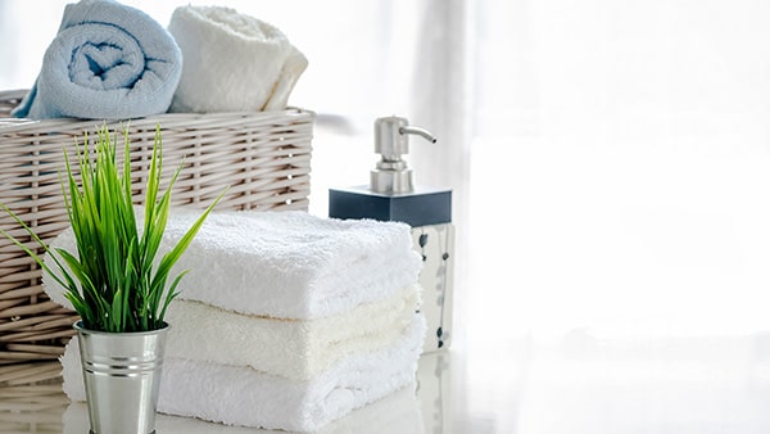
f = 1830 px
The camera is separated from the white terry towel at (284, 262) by 48.5 in.
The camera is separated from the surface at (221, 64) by 56.8 in.
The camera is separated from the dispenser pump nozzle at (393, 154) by 56.0 in.
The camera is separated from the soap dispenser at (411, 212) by 55.6 in.
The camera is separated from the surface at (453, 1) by 66.9 in.
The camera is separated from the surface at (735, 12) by 63.0 in.
